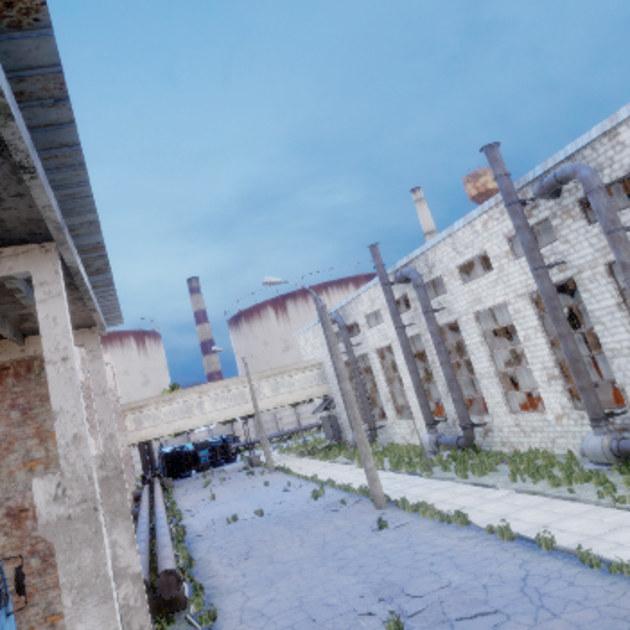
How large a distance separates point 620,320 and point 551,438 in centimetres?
746

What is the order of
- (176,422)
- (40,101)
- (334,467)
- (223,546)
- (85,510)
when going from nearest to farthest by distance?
(40,101) < (85,510) < (223,546) < (334,467) < (176,422)

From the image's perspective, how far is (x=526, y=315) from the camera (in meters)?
27.3

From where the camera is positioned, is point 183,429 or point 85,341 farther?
point 183,429

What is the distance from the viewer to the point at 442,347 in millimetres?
32721

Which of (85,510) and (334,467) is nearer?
(85,510)

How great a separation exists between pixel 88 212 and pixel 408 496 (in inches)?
866

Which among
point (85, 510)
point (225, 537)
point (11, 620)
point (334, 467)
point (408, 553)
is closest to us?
point (85, 510)

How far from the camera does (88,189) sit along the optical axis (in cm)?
648

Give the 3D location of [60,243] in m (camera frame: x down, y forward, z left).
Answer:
(-0.96, 7.18, 3.41)

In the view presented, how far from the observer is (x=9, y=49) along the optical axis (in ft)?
12.5

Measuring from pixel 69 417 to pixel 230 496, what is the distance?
32.7 m

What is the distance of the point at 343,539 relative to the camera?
21.5 metres

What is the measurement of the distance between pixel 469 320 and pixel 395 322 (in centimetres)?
606

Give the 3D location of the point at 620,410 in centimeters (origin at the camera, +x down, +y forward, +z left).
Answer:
(332, 2390, -1107)

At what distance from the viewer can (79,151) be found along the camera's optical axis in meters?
5.56

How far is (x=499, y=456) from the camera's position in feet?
100

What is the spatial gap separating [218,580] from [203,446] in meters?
41.9

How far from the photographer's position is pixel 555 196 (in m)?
23.6

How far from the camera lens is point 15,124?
4.27 m

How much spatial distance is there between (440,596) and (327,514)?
1235 cm

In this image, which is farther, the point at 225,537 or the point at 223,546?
the point at 225,537

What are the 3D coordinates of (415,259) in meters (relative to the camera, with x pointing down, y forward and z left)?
(-3.48, 35.08, -5.69)
